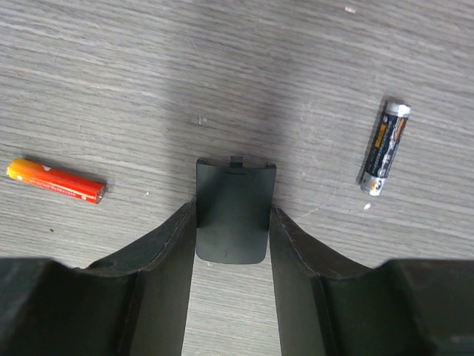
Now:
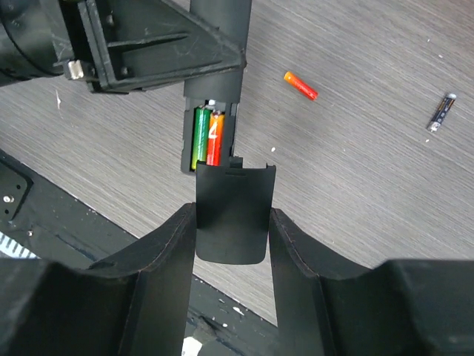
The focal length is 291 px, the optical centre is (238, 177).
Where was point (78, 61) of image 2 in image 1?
out of view
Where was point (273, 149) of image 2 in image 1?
hidden
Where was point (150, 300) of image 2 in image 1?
on the gripper
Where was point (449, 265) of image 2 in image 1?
on the gripper
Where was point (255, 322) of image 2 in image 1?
out of view
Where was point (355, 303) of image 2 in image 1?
on the gripper
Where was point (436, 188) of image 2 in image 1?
hidden
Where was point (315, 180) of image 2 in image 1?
hidden
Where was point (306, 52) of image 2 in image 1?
[33, 100]
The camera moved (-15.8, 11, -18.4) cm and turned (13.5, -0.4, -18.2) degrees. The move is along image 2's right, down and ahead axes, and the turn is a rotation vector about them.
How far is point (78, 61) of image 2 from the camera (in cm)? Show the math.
In image 1: out of view, so can't triangulate
Estimated depth: about 15.5 cm
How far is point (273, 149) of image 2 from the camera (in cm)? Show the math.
In image 1: hidden, so can't triangulate
Estimated depth: about 34.2 cm
